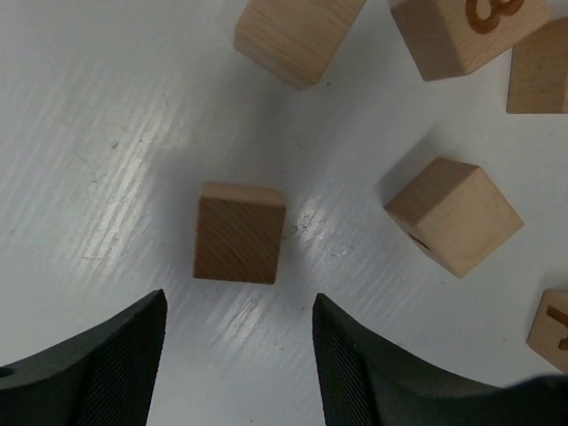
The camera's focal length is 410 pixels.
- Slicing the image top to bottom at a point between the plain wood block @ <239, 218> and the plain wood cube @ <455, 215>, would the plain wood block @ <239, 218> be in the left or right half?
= left
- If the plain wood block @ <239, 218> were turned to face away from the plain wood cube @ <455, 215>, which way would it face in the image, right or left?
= left
